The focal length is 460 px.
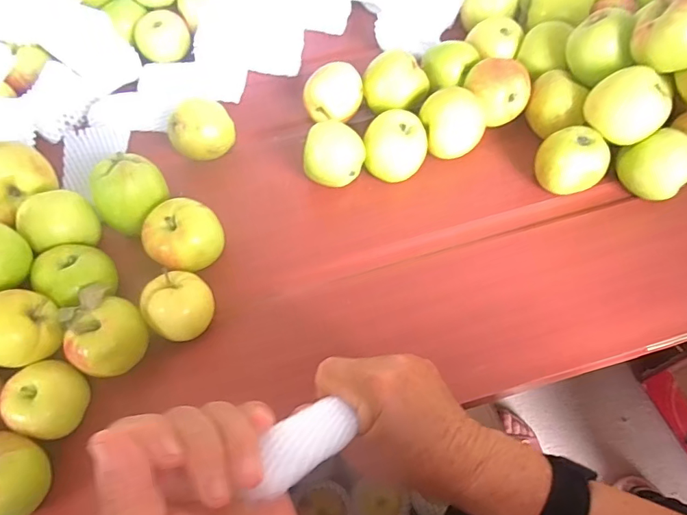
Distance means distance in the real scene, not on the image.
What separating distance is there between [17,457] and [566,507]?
1.171ft

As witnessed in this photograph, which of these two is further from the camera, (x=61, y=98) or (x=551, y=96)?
(x=61, y=98)

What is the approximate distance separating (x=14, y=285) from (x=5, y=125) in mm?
202

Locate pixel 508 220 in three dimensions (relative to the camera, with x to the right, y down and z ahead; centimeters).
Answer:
(17.2, -3.6, 49.3)

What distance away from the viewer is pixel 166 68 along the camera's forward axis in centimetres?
56.3

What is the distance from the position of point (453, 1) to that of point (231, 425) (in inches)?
22.80

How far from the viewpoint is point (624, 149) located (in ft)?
1.482

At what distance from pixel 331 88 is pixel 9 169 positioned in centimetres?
31.1

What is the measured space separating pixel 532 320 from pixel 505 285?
2.20 inches

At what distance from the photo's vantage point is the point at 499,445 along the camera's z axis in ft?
0.854

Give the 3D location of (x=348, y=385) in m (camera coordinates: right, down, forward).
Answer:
(0.003, 0.076, 0.264)

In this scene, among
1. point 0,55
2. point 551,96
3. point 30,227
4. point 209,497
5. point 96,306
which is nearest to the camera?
point 209,497

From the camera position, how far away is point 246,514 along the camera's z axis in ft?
0.647

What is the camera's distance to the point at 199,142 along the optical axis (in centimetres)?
47.3

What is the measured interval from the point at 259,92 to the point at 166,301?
30.2 cm

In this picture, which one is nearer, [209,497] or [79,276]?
[209,497]

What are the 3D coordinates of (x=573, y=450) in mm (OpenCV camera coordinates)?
(363, 308, 712)

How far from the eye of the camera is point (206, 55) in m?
0.566

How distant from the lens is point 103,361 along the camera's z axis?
34.2 cm

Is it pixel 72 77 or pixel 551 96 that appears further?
pixel 72 77

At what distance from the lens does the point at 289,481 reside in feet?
0.665

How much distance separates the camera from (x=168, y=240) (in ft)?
1.278

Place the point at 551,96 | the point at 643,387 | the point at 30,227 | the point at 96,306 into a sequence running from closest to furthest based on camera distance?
the point at 96,306, the point at 30,227, the point at 551,96, the point at 643,387
